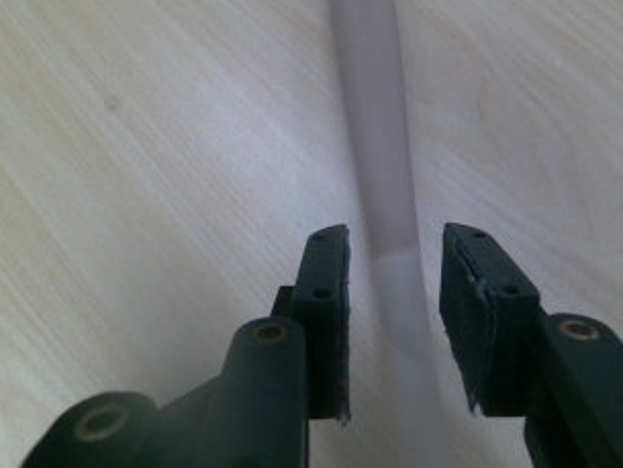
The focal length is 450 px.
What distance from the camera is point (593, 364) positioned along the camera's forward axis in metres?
0.058

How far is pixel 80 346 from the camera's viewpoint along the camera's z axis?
0.143m

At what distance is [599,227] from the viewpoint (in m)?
0.133

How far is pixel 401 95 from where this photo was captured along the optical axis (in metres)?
0.154

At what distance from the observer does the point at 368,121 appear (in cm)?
15.3

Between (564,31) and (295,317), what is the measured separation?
0.152m

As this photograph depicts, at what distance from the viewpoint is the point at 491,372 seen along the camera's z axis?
0.074 metres

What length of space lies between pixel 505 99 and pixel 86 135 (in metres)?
0.147

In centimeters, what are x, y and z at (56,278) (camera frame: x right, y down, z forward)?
(-8.1, 1.4, 15.0)

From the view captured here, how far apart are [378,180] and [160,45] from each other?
9.7cm

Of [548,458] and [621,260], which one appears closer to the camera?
[548,458]

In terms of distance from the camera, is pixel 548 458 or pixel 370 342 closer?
pixel 548 458

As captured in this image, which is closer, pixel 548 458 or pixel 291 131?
pixel 548 458

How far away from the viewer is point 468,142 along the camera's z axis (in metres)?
0.146

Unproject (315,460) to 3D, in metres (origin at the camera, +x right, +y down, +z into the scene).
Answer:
(0.001, 0.064, 0.125)

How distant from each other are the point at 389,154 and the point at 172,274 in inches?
3.17

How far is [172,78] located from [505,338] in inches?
5.74

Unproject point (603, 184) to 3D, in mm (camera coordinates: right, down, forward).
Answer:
(96, -16, 137)

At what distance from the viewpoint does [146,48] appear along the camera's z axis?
6.75 inches

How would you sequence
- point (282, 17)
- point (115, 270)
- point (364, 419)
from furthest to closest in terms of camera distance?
point (282, 17)
point (115, 270)
point (364, 419)

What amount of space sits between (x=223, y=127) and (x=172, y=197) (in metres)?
0.030

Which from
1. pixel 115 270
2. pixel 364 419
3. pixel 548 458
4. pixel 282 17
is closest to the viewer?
pixel 548 458

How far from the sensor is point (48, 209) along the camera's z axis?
15.7 centimetres
